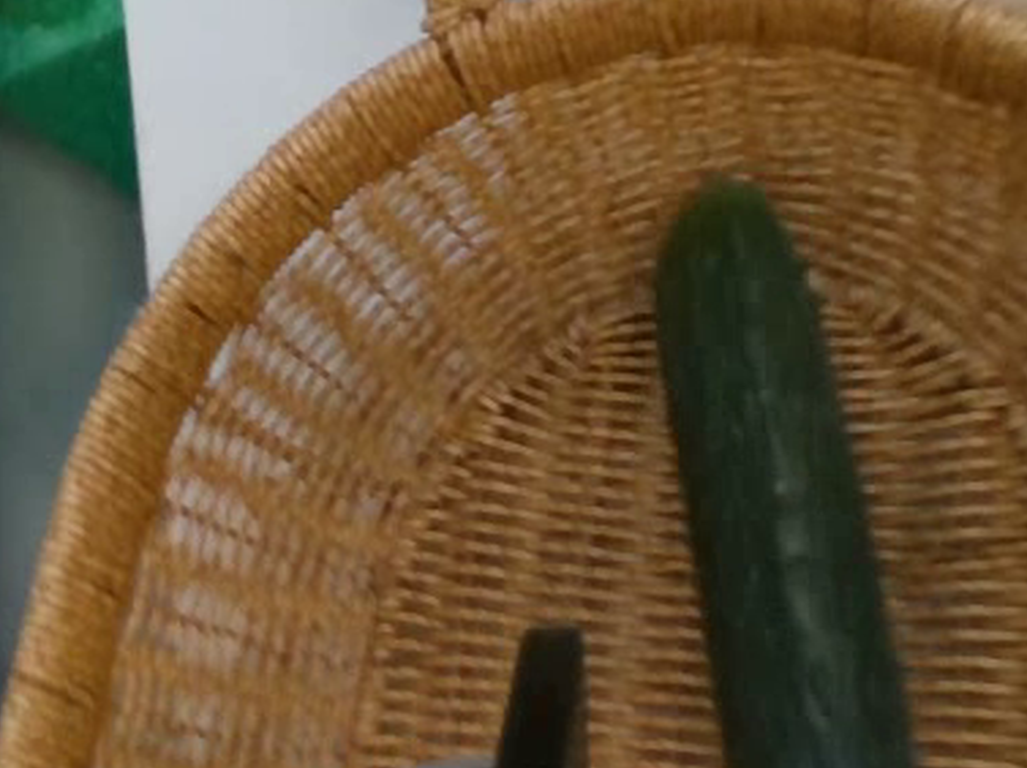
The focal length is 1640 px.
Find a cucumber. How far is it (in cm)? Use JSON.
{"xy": [802, 654], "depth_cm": 32.2}
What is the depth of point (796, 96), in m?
0.372
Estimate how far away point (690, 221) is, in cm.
38.2
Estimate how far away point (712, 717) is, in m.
0.368
